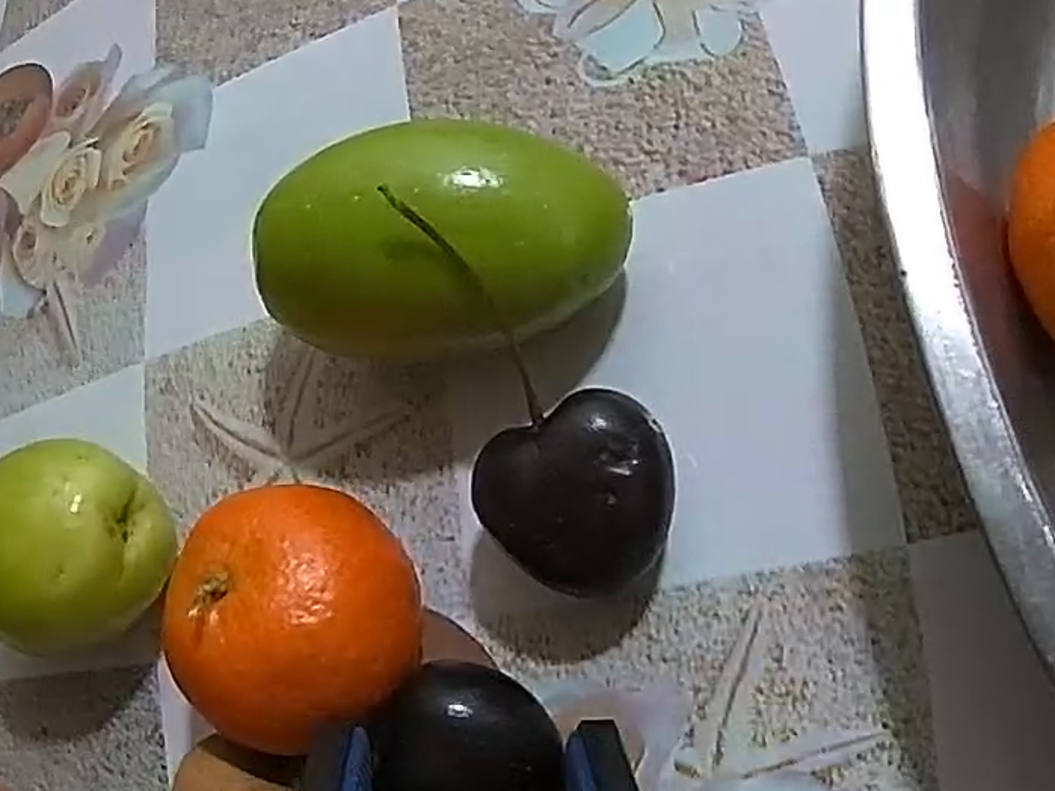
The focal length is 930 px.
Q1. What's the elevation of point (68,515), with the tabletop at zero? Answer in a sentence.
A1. Relative to the tabletop, the height of point (68,515) is 2.8 cm.

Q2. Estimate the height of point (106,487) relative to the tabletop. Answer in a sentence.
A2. Relative to the tabletop, the height of point (106,487) is 2.3 cm.

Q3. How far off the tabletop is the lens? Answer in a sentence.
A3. The camera is 12.9 cm above the tabletop.

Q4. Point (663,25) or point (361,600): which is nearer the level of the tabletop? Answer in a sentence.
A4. The one that's lower is point (663,25).

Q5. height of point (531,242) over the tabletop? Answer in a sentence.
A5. Point (531,242) is 2.4 cm above the tabletop.

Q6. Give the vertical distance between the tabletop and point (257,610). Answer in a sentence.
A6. Relative to the tabletop, the height of point (257,610) is 3.1 cm.

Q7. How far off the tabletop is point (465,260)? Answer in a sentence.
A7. Point (465,260) is 2.8 cm above the tabletop.

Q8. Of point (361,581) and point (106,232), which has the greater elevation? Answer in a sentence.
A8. The one that's higher is point (361,581).

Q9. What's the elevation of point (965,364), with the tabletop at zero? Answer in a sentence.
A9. Relative to the tabletop, the height of point (965,364) is 3.1 cm.

